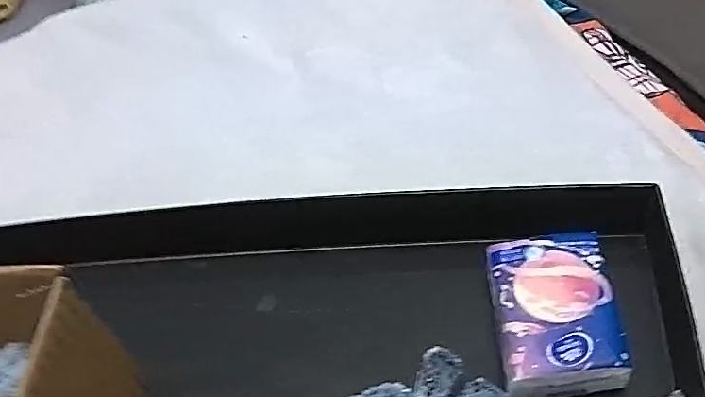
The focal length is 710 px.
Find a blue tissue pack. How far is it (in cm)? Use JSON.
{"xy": [562, 342], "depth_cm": 27.5}
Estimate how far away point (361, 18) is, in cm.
49.1
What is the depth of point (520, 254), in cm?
30.1
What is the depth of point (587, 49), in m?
0.423
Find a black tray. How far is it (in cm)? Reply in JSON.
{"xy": [253, 317], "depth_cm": 32.4}
